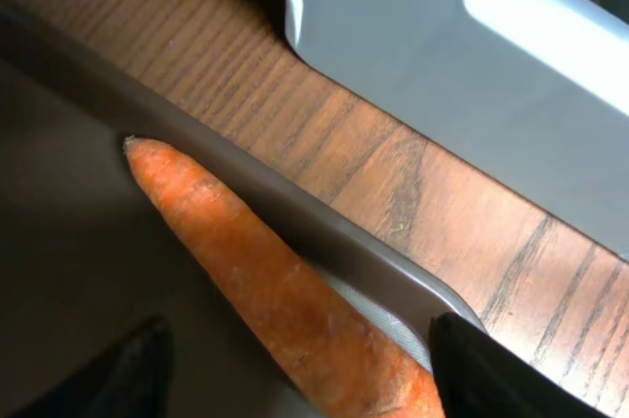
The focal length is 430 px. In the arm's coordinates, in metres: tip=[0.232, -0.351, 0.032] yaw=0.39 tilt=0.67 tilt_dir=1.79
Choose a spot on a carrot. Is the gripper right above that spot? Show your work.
Carrot: pixel (358, 376)
Going straight down, the gripper lands at: (292, 328)
Offset right in the image: about 0.017 m
Offset up in the image: about -0.012 m
Image right, in the arm's axes = (cos(yaw), sin(yaw)) = (cos(0.39), sin(0.39)) = (0.925, 0.380)
Image up, in the arm's axes = (-sin(yaw), cos(yaw)) = (-0.380, 0.925)
Move = offset right * image right + offset up * image up = 0.017 * (0.925, 0.380) + (-0.012) * (-0.380, 0.925) = (0.020, -0.005) m
Goal = tip + move = (0.232, -0.351) + (0.020, -0.005) = (0.252, -0.356) m
Length of the move = sqrt(0.020^2 + (-0.005)^2) = 0.021 m
Lined up (within 0.02 m)? 0.021 >= 0.02, so no
